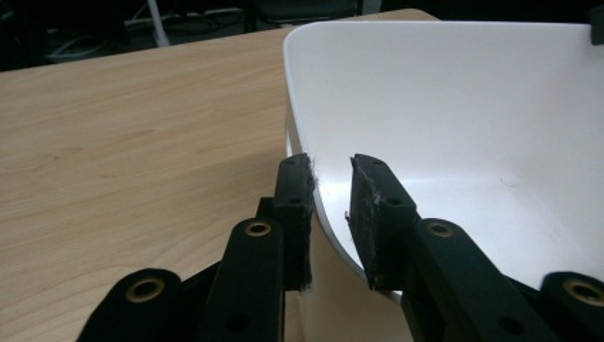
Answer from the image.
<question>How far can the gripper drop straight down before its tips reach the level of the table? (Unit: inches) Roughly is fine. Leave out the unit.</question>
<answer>5</answer>
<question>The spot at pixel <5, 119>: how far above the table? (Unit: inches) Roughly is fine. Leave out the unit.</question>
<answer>0</answer>
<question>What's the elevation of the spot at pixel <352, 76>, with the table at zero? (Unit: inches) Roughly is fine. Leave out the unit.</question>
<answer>4</answer>
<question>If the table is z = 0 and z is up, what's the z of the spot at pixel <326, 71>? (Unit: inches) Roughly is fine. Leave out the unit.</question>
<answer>4</answer>
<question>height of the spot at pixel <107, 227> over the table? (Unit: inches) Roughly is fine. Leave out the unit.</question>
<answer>0</answer>
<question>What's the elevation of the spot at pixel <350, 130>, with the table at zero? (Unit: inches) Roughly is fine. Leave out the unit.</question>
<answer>2</answer>
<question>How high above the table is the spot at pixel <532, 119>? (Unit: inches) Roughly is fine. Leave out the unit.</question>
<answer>3</answer>
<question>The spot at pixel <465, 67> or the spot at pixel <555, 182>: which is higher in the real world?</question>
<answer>spot at pixel <465, 67></answer>
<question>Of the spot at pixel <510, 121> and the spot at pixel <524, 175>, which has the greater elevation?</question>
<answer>spot at pixel <510, 121></answer>
